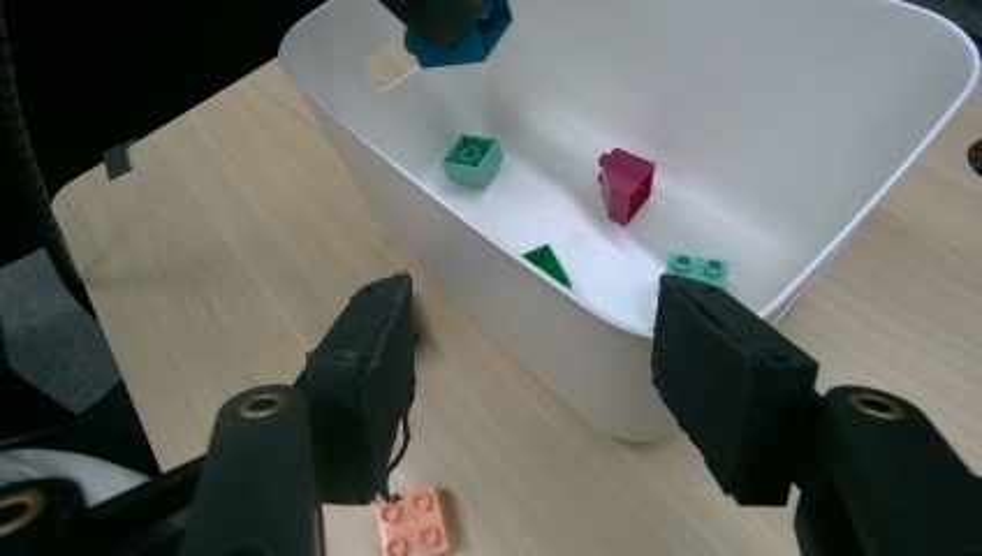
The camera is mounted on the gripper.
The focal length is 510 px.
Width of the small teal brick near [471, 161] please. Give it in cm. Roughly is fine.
It measures about 4 cm.
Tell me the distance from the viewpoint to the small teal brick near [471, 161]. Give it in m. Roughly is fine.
Its depth is about 0.36 m.
